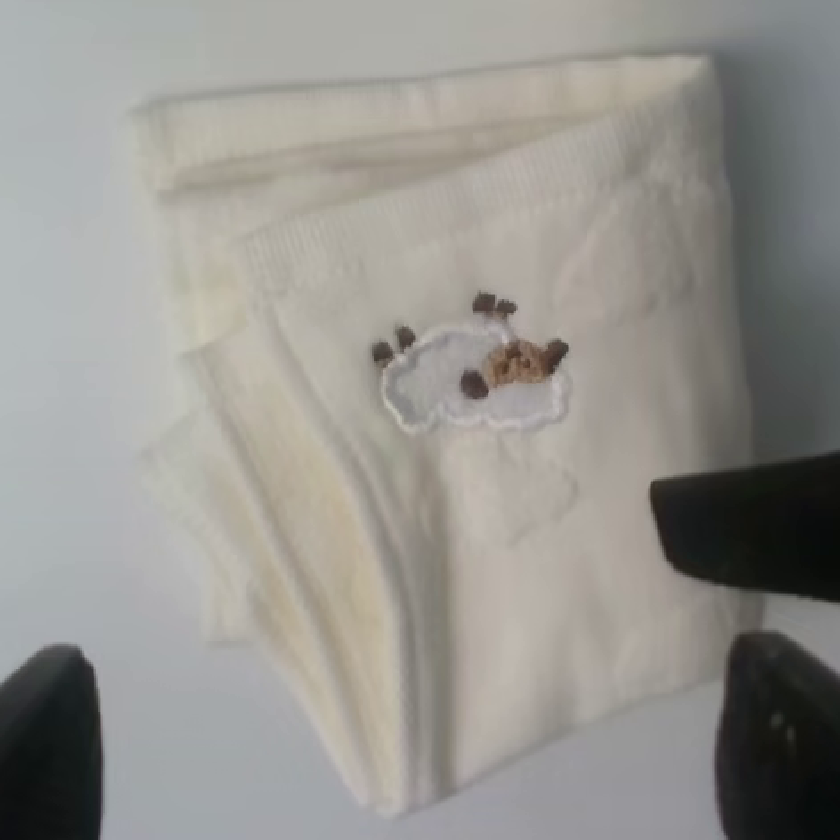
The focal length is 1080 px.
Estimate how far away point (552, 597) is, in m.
0.261
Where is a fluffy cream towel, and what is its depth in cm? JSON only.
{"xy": [452, 287], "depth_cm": 24.3}
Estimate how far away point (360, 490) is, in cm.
25.2
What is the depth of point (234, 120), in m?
0.245
